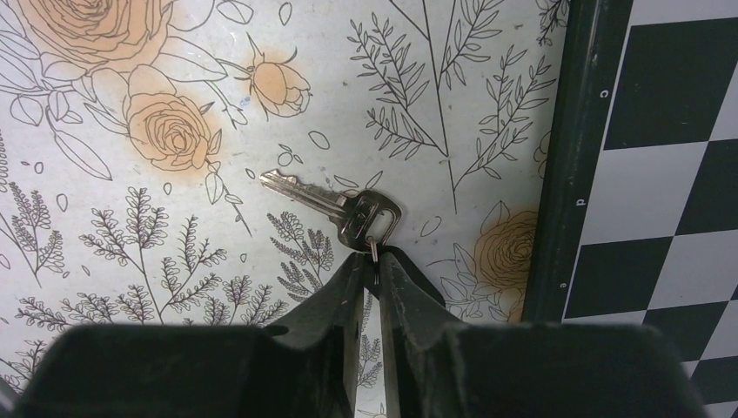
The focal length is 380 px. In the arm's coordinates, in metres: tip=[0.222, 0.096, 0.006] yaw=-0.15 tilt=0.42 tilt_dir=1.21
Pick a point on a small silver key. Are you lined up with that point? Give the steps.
Small silver key: pixel (352, 212)
Where the gripper would land: (370, 257)
Gap right in the picture ≈ -0.007 m
Gap up in the picture ≈ 0.019 m
Picture right, in the arm's axes = (cos(yaw), sin(yaw)) = (cos(-0.15), sin(-0.15)) = (0.989, -0.149)
Picture up, in the arm's axes = (-sin(yaw), cos(yaw)) = (0.149, 0.989)
Move = gap right × picture right + gap up × picture up = -0.007 × (0.989, -0.149) + 0.019 × (0.149, 0.989) = (-0.004, 0.020) m
New position = tip + move = (0.222, 0.096) + (-0.004, 0.020) = (0.218, 0.116) m
Length of the move = √((-0.004)² + 0.020²) = 0.02040 m
Lined up (within 0.02 m)? 0.02040 ≥ 0.02, so no
